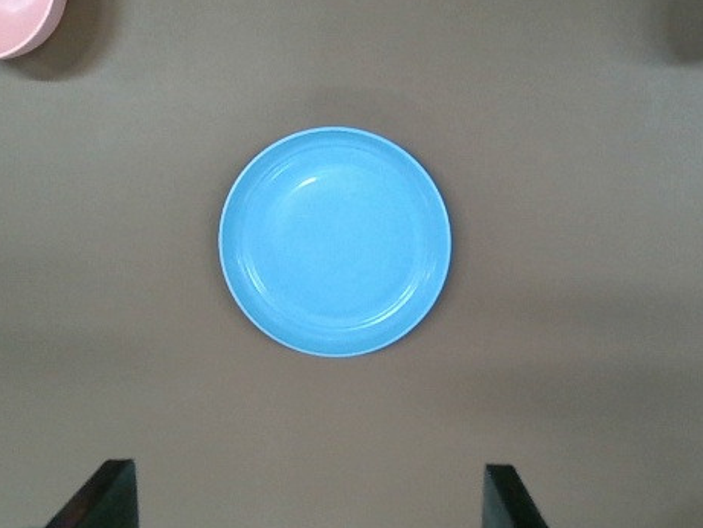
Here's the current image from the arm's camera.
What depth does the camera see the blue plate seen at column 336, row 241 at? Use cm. 52.2
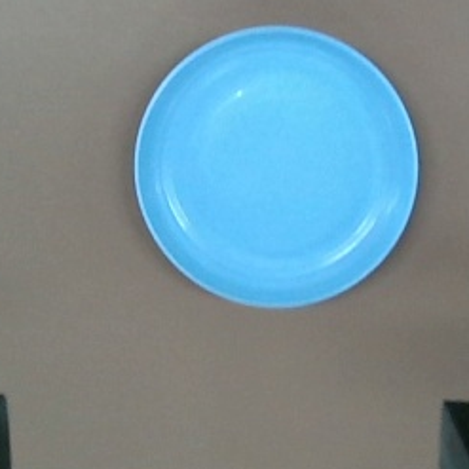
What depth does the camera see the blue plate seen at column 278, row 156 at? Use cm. 53.1
